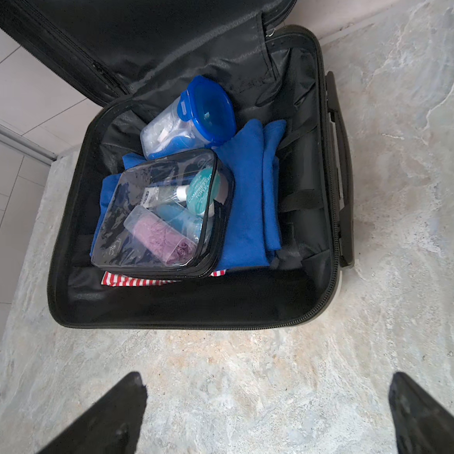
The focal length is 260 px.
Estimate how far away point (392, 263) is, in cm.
29.3
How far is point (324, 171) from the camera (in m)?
0.251
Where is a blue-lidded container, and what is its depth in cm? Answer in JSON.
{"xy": [194, 123], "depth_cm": 34.2}
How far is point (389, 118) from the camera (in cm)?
34.0
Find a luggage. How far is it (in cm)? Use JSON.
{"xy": [127, 40], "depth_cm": 37.5}
